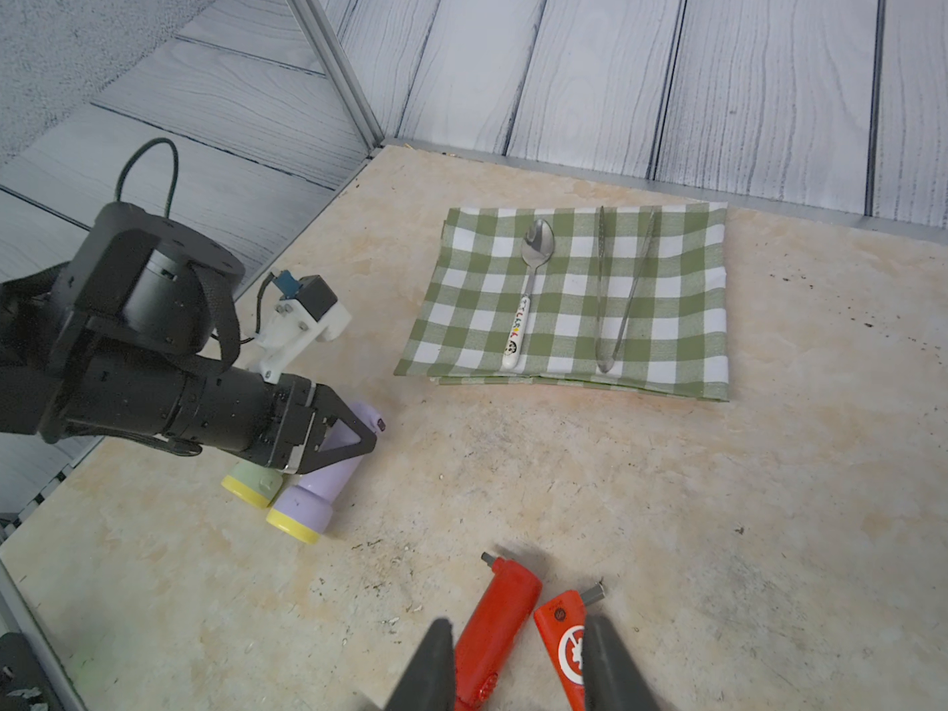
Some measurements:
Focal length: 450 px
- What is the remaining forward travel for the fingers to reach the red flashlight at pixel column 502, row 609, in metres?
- About 0.149 metres along the axis.
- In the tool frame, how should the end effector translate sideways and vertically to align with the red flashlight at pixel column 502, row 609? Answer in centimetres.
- Move 1.5 centimetres to the left and 19.3 centimetres down.
